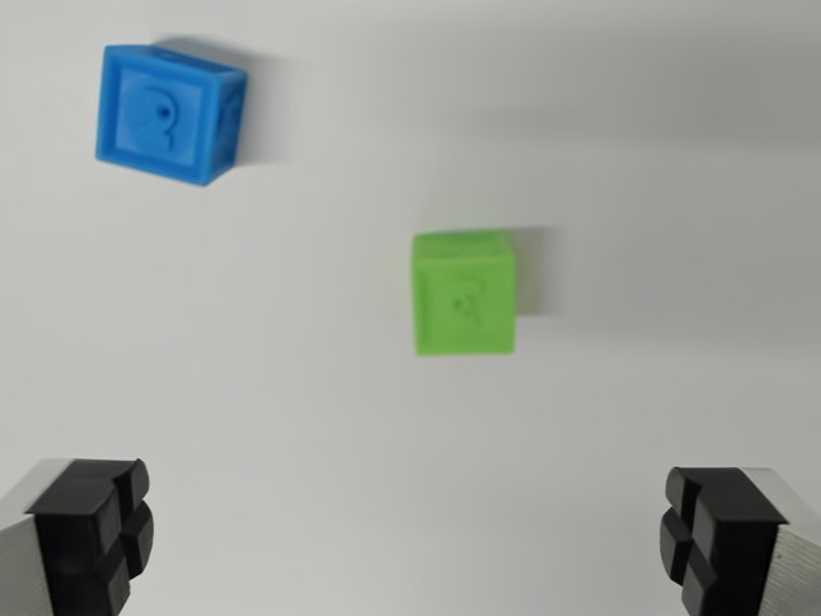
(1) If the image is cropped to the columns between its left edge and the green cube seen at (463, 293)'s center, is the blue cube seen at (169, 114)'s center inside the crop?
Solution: yes
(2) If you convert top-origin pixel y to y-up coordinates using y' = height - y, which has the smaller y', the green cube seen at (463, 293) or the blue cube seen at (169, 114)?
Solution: the green cube
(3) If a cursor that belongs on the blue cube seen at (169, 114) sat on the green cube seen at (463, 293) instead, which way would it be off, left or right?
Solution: right
